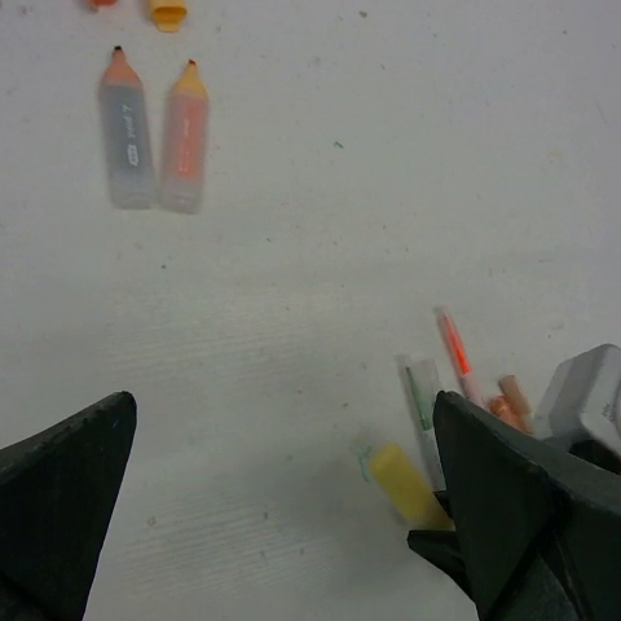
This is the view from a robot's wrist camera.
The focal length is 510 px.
If the image were wrongly displayed as its mirror image, which way would one look from the yellow highlighter at 392,468 to find the orange highlighter at 183,175, right or left?
(A) left
(B) right
B
To swap the orange highlighter at 183,175 and the yellow highlighter at 392,468, which way should someone at the camera slide the orange highlighter at 183,175, left or right?
(A) left
(B) right
B
